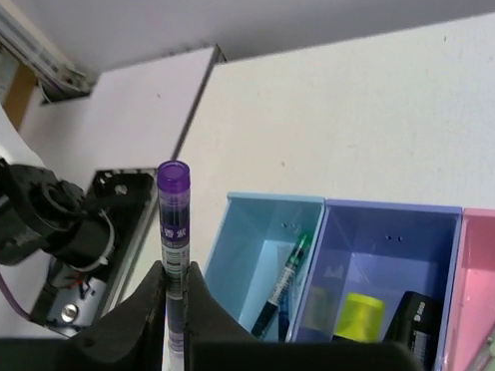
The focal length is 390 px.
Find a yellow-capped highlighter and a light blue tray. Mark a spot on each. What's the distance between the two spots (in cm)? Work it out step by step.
Yellow-capped highlighter: at (360, 315), depth ≈ 26.3 cm
Light blue tray: at (246, 235), depth ≈ 31.5 cm
Offset across the image ≈ 8.8 cm
Depth offset = 31.5 - 26.3 = 5.2 cm
Total distance = sqrt(offset across the image^2 + depth offset^2) = sqrt(8.8^2 + 5.2^2) = 10.2 cm
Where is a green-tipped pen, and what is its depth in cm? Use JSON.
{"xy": [285, 279], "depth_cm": 30.8}
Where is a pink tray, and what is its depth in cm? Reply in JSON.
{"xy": [485, 270], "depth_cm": 25.1}
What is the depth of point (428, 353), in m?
0.229
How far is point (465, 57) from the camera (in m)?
0.328
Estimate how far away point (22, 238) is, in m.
0.331
